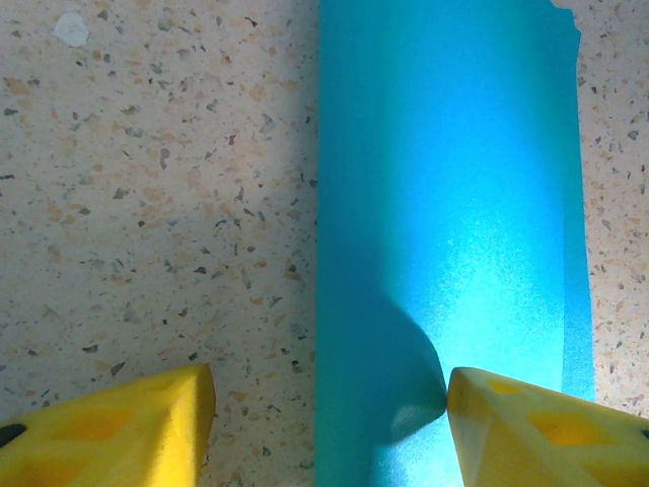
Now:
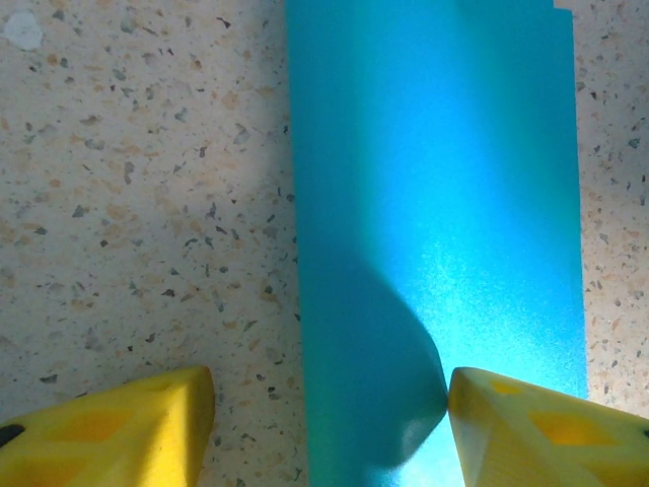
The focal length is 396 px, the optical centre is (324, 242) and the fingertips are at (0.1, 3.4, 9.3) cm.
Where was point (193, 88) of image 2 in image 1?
[223, 81]
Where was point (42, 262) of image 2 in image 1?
[85, 240]
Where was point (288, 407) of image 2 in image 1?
[311, 380]
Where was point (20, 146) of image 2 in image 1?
[67, 133]
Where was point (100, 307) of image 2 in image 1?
[138, 283]
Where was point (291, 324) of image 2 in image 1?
[313, 301]
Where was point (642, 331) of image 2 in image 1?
[645, 313]
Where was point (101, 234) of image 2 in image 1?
[139, 215]
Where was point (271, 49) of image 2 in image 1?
[294, 46]
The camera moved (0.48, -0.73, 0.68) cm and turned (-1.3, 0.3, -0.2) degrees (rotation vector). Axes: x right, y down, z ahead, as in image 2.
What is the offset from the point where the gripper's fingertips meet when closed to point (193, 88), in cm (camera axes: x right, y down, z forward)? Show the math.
Same point in image 1: (223, 81)
Lens distortion: small
Without the rotation = (223, 81) rotated by (1.3, -0.3, 0.2) degrees = (220, 70)
Parallax in x = 220 − 193 = 27 px
Pixels from centre = 220 − 324 = -104 px
Depth = (focal length × move right − pixels from centre × move ahead) / parallax = (396 × 0.48 − (-104) × 0.68) / 27 = (190.08 − (-70.72)) / 27 = 260.8 / 27 = 9.7 cm
Right of the camera = (x − centre x) × depth / focal length = (193 − 324) × 9.7 / 396 = -3.2 cm
Down from the camera = (y − centre y) × depth / focal length = (88 − 242) × 9.7 / 396 = -3.8 cm
Offset = (right, down, depth) − fingertips = (-3.2, -3.8, 9.7) − (0.1, 3.4, 9.3) = (-3.3, -7.2, 0.4) cm
Between the fingers? no
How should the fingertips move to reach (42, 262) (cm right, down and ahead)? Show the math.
Same point in image 1: (85, 240)
Lens distortion: small
Without the rotation = (85, 240) rotated by (1.3, -0.3, 0.2) degrees = (82, 230)
Parallax in x = 82 − 42 = 40 px
Pixels from centre = 82 − 324 = -242 px
Depth = (focal length × move right − pixels from centre × move ahead) / parallax = (396 × 0.48 − (-242) × 0.68) / 40 = (190.08 − (-164.56)) / 40 = 354.64 / 40 = 8.9 cm
Right of the camera = (x − centre x) × depth / focal length = (42 − 324) × 8.9 / 396 = -6.3 cm
Down from the camera = (y − centre y) × depth / focal length = (262 − 242) × 8.9 / 396 = 0.4 cm
Offset = (right, down, depth) − fingertips = (-6.3, 0.4, 8.9) − (0.1, 3.4, 9.3) = (-6.4, -3.0, -0.4) cm
Between the fingers? no
